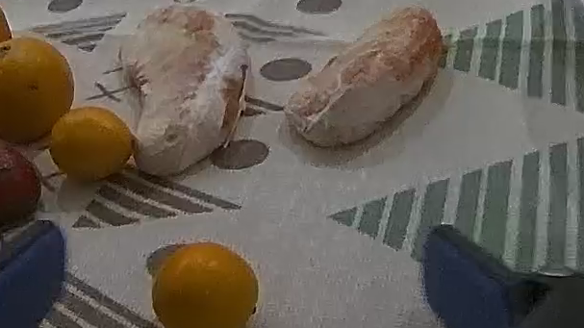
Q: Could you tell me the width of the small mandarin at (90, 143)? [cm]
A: 2.7 cm
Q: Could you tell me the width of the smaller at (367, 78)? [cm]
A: 2.8 cm
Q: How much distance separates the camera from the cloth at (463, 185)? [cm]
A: 19.3 cm.
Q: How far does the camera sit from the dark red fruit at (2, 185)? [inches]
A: The depth is 8.2 in.
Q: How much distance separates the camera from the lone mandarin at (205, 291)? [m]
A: Around 0.159 m.
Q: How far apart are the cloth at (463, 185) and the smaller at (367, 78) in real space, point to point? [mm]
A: The distance is about 45 mm.
